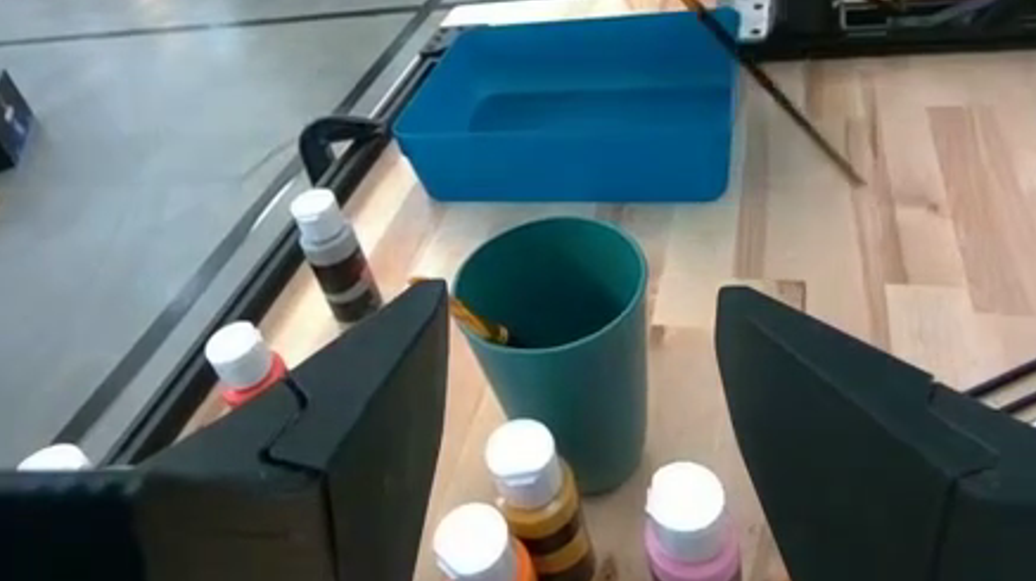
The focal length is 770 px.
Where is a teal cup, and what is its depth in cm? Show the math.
Position in the image: (551, 278)
Endpoints: (475, 355), (646, 355)
Span in pixels = 646 - 475 = 171 px
Physical span: about 7.7 cm
Distance from the camera = focal length * physical span / span in pixels = 770 * 7.7 / 171 = 34.7 cm
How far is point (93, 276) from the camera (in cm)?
219.3
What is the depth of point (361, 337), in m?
0.09
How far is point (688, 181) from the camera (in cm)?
53.6
